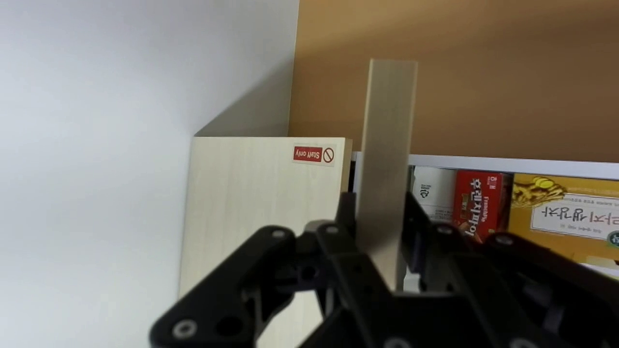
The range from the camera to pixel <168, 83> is 85.8 centimeters.
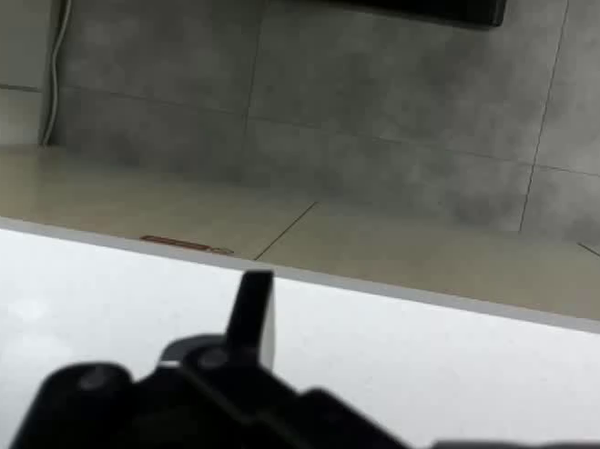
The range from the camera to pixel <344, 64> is 140.3 centimeters.
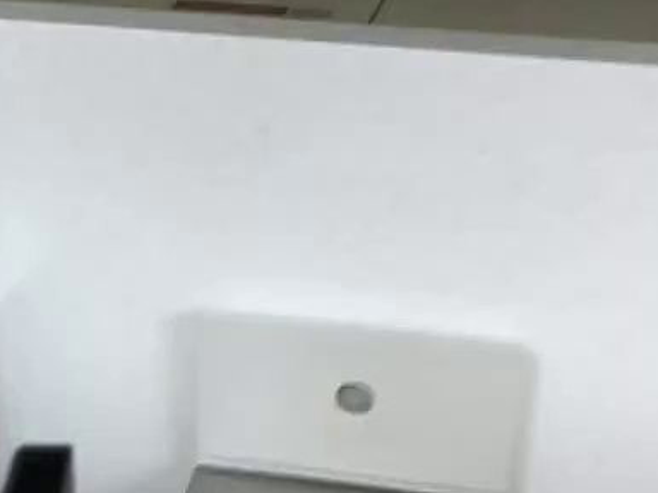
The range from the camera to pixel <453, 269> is 66.9 centimeters.
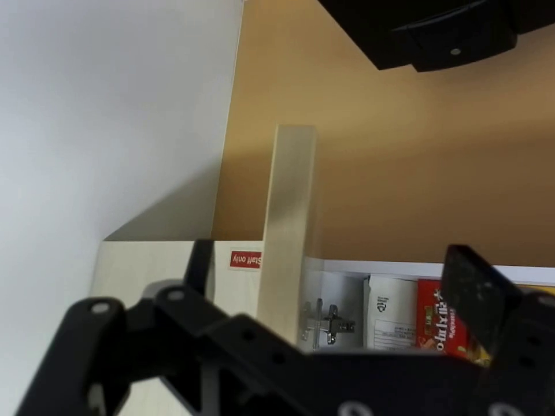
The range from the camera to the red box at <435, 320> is 50.9 centimeters.
